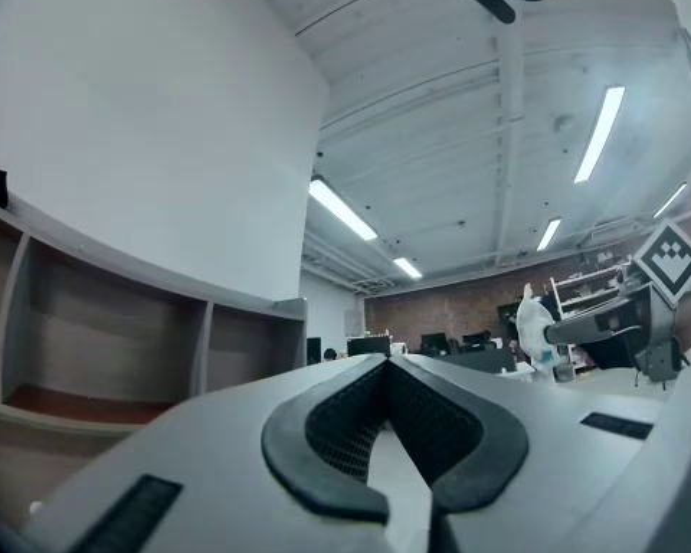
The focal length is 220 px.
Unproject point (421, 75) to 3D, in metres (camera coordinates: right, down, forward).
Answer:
(0.508, -1.475, 1.123)

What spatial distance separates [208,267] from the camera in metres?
0.505

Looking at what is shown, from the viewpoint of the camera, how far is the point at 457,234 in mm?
3444

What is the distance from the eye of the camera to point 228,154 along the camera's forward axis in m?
0.566

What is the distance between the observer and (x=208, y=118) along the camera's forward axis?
0.498 m

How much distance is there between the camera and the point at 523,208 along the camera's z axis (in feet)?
8.445

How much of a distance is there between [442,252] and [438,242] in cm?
51.7

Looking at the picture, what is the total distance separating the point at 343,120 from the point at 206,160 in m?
1.512

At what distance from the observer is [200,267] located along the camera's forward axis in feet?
1.604

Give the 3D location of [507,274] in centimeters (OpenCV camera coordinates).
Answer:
(362.9, 4.9, 408.9)

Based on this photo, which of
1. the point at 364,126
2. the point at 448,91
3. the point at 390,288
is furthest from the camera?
the point at 390,288

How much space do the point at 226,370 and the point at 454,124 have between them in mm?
2250

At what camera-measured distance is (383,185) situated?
2369mm

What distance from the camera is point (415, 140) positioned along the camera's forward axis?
171.8 cm

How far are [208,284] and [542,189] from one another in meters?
3.658

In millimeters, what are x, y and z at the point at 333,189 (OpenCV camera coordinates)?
(-125, -777, 1855)

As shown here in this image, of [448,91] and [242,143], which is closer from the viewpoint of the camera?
[242,143]

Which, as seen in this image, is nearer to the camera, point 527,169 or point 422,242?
point 527,169

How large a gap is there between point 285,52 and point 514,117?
5.677 feet

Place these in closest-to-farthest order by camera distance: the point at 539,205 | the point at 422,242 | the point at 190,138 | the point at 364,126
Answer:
the point at 190,138 < the point at 364,126 < the point at 539,205 < the point at 422,242

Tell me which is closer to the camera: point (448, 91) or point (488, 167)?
point (448, 91)

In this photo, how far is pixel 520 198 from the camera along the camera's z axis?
2.363 m

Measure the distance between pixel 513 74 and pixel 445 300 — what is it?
14.687 ft
